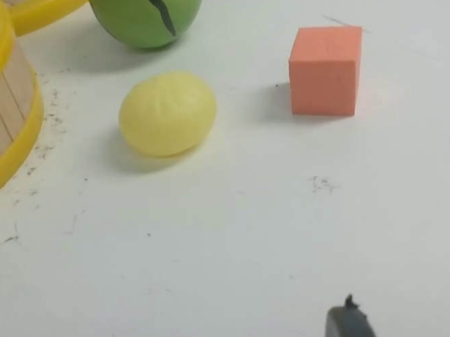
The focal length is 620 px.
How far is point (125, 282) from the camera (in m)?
0.279
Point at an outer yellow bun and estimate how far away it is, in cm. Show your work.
Location: (167, 116)
Endpoints: (121, 129), (215, 98)
Size in pixels = √((215 - 121)² + (129 - 98)²) = 99 px
Physical size ≈ 5.1 cm
Depth = focal length × physical size / size in pixels = 620 × 5.1 / 99 = 31.9 cm
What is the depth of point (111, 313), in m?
0.268
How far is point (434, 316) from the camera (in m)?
0.232
